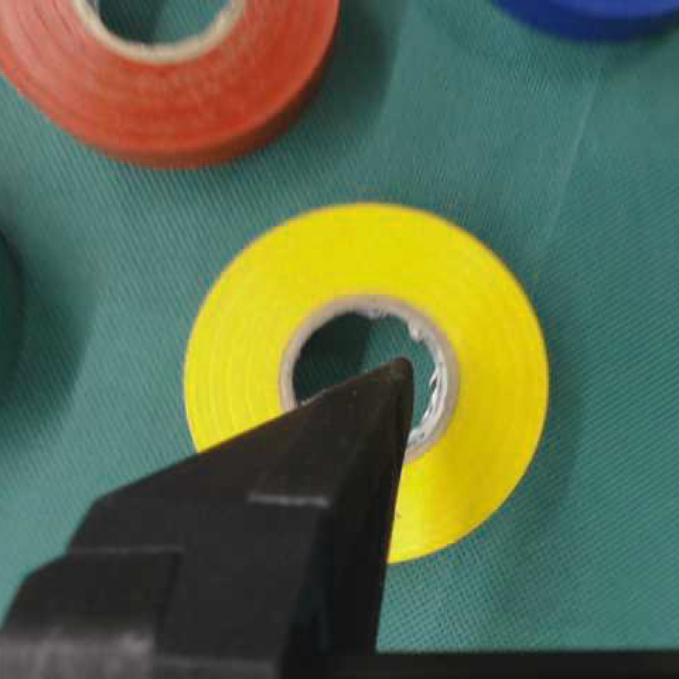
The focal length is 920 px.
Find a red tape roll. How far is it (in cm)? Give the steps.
Pixel: (200, 99)
Endpoints: (13, 83), (317, 83)
Size in pixels = 317 - 13 = 304 px
True size ≈ 6.0 cm
Depth = focal length · true size / size in pixels = 920 · 6.0 / 304 = 18.2 cm
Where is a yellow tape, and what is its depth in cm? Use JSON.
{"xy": [347, 253], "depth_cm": 18.6}
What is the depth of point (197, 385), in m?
0.181
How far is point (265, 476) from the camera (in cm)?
9.3
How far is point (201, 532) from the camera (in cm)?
8.1
